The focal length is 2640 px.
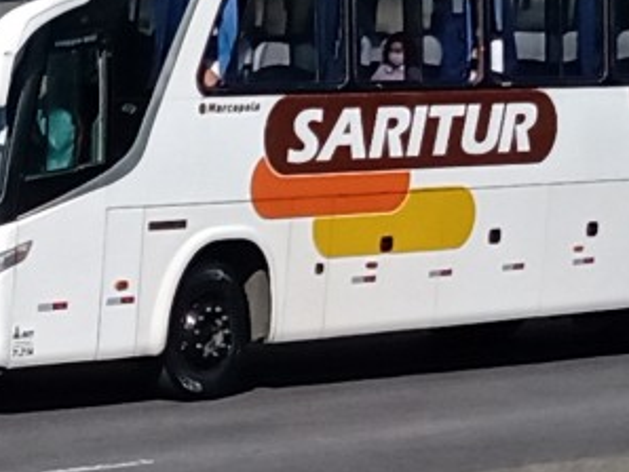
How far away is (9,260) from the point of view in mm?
15406

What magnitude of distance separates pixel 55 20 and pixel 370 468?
11.1 ft

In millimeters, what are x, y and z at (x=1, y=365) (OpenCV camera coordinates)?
(-1833, 759, 15492)

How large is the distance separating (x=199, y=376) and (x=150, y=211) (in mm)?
1220

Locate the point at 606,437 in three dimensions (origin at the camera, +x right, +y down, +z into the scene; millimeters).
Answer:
(1735, 1196, 15715)

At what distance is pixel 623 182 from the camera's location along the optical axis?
1946 centimetres

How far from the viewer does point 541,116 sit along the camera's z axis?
61.5 feet

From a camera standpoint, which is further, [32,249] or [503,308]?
[503,308]

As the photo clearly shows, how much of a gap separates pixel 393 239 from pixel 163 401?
2.04m

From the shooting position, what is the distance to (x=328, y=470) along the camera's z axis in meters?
14.3

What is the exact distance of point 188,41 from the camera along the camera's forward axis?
16.4 metres

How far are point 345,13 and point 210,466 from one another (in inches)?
166

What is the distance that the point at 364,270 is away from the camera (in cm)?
1763

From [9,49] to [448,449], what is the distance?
341 centimetres

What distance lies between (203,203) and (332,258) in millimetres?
1248

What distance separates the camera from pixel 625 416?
16697 mm

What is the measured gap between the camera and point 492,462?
1463 cm

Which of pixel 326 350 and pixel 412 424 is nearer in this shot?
pixel 412 424

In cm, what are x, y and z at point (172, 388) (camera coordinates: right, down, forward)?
(-90, 97, 1678)

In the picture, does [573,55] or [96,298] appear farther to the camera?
[573,55]

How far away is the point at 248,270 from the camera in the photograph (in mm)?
17106
